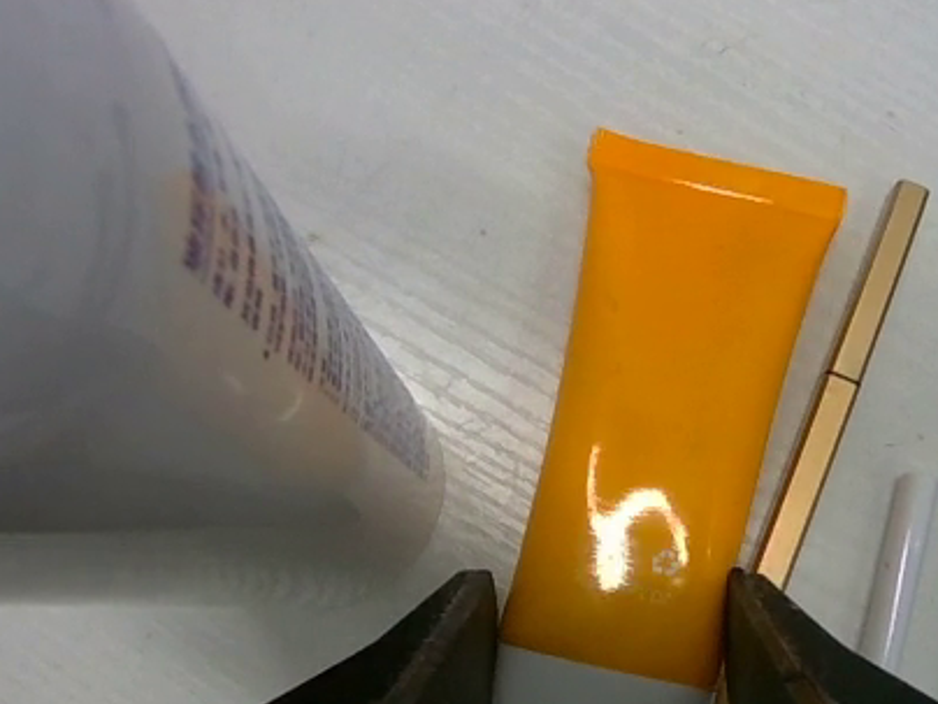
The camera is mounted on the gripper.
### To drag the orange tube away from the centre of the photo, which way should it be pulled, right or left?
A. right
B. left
A

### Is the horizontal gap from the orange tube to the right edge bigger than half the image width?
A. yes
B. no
B

